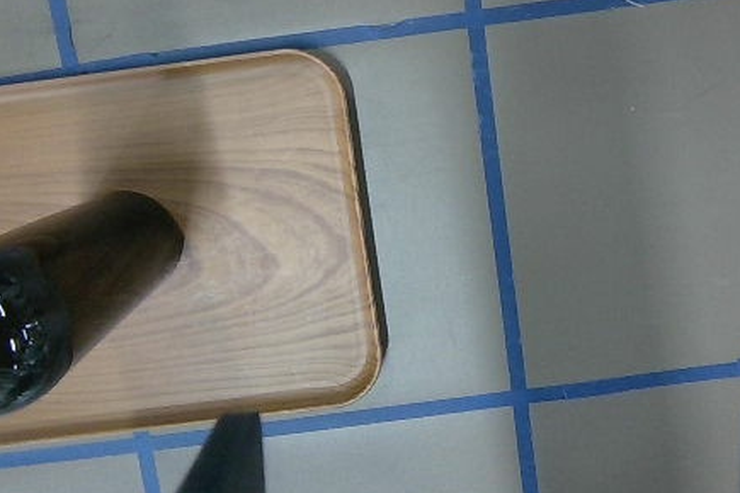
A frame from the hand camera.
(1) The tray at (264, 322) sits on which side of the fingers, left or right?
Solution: left
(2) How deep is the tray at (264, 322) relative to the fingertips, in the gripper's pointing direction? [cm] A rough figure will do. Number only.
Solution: 33
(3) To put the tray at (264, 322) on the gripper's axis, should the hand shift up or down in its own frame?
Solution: down
